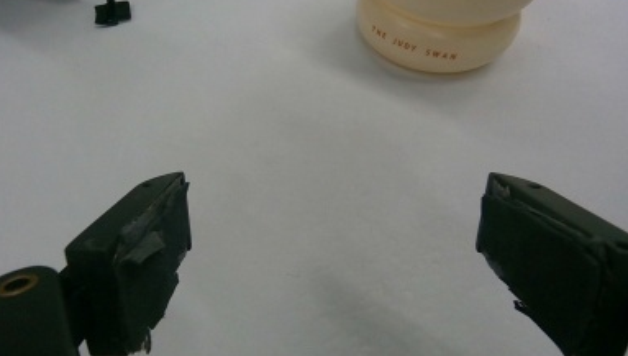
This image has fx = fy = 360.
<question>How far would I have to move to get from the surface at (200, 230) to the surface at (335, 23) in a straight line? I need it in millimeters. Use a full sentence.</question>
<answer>Measured point to point, the surface at (200, 230) and the surface at (335, 23) are 178 millimeters apart.</answer>
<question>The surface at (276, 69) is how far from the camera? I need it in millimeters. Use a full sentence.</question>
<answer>From the viewpoint of this photo, the surface at (276, 69) is 228 millimeters away.</answer>
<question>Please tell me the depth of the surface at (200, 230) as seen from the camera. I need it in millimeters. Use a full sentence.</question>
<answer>The surface at (200, 230) appears at a camera distance of 164 millimeters.</answer>
